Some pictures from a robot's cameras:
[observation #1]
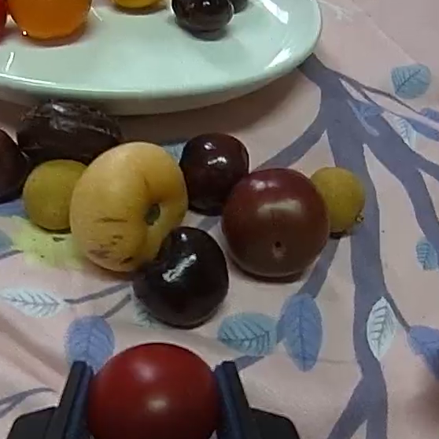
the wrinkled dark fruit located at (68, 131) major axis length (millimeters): 42
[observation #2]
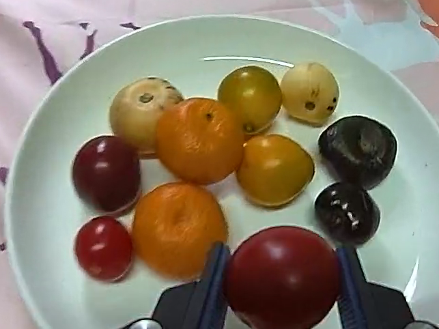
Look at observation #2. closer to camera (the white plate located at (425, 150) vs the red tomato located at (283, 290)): red tomato
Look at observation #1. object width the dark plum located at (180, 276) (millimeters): 33
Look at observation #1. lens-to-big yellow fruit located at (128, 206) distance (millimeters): 155
